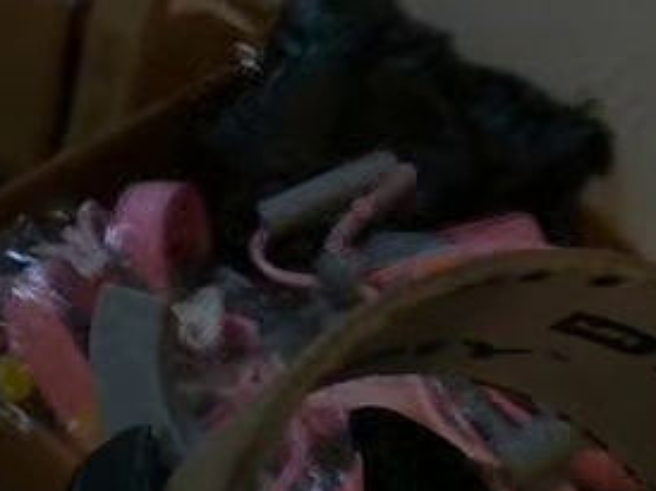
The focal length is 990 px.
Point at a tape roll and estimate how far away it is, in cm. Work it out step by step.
Pixel: (164, 235)
Edge pixels: (126, 189), (196, 264)
Span in the image = √((196 - 126)² + (264 - 189)²) = 103 px
Real span ≈ 7.7 cm
Depth = focal length · real span / span in the image = 990 · 7.7 / 103 = 74.0 cm
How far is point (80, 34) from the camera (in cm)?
104.1
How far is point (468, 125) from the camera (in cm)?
73.4
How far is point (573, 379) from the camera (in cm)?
10.5
